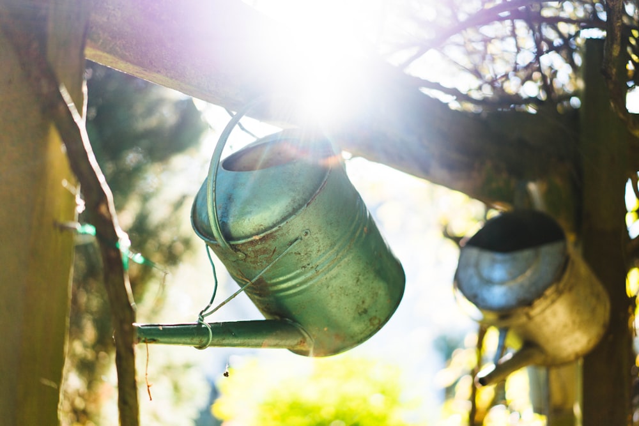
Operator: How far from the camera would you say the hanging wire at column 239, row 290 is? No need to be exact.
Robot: Approx. 1.3 m.
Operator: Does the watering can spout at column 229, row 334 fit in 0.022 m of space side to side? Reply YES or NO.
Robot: NO.
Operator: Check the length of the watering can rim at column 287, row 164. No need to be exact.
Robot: Approx. 0.2 m.
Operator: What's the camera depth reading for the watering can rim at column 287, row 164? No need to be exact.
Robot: Approx. 1.3 m.
